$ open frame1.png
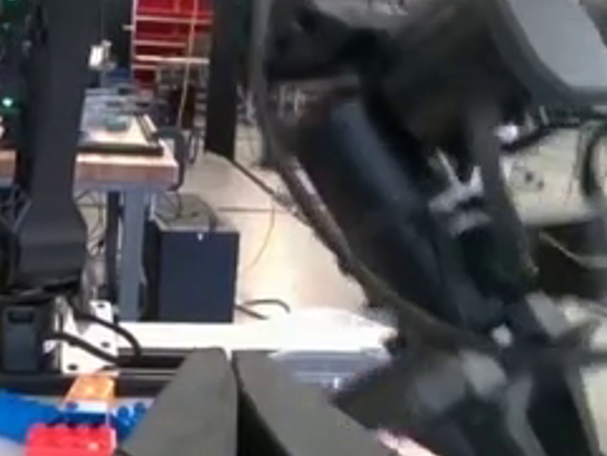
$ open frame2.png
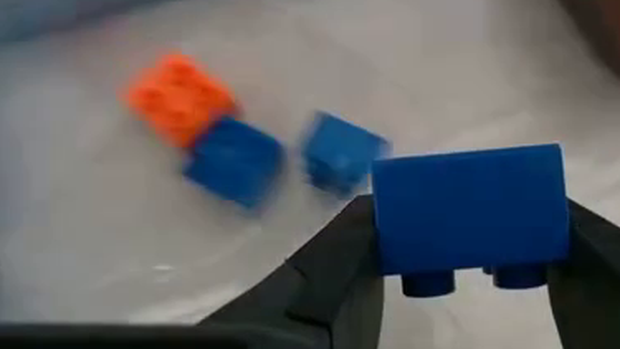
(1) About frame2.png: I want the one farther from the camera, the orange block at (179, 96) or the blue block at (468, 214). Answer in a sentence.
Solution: Checking the orange block at (179, 96) against the blue block at (468, 214), the farther from the camera turns out to be the orange block.
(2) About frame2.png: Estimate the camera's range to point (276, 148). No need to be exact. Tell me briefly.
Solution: From the lens, point (276, 148) is about 231 mm away.
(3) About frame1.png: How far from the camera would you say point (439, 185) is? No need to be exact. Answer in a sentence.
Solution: As far as I can tell, point (439, 185) is 374 mm from the camera.
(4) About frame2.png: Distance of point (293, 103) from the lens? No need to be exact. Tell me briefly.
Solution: Point (293, 103) appears at a camera distance of 256 mm.
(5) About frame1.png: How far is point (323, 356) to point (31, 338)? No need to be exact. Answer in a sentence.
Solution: The actual distance between point (323, 356) and point (31, 338) is close to 264 mm.
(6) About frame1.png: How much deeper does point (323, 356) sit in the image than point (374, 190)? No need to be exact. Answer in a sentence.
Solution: Point (323, 356) is farther from the camera than point (374, 190) by 377 mm.
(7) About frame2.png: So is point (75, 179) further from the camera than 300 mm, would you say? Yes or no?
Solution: No.
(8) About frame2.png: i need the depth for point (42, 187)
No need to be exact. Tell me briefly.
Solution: Point (42, 187) sits 254 mm from the camera.
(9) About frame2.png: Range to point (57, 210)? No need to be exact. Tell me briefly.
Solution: The distance from the camera to point (57, 210) is 250 mm.
